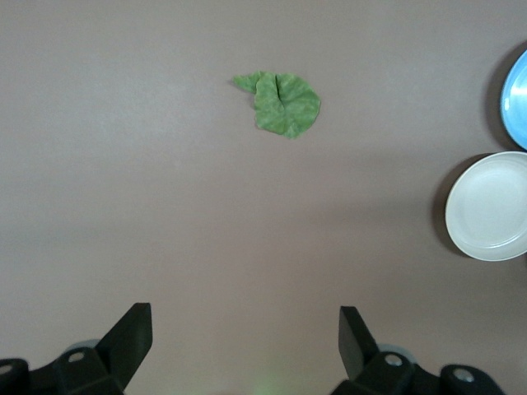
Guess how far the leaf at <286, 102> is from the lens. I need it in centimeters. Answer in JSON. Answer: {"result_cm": 53.3}
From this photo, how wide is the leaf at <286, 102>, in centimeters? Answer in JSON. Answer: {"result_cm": 9.9}
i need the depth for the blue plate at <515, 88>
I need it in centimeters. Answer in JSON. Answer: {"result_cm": 52.5}
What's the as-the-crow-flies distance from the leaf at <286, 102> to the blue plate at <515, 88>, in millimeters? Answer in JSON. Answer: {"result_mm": 380}
